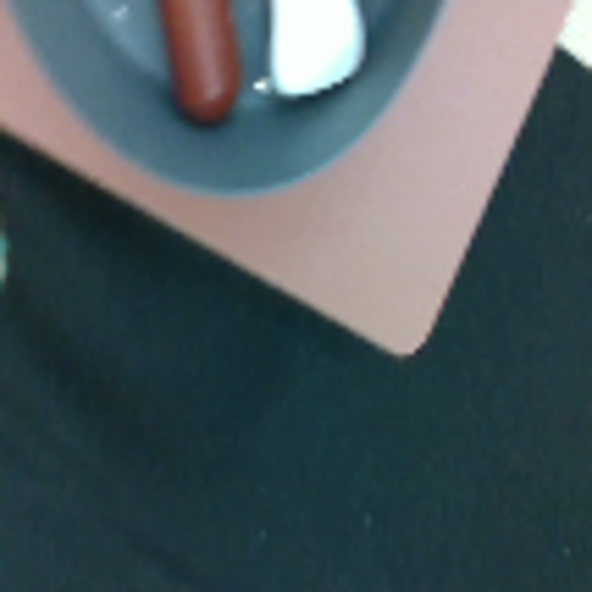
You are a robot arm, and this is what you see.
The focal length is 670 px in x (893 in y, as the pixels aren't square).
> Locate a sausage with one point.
(196, 24)
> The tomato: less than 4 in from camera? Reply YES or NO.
This photo doesn't show any tomato.
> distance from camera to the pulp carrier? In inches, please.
The camera can't see the pulp carrier from here.
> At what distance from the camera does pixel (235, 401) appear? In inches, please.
Roughly 10.9 in.
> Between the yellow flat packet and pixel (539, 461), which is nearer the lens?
I can't see the yellow flat packet here.
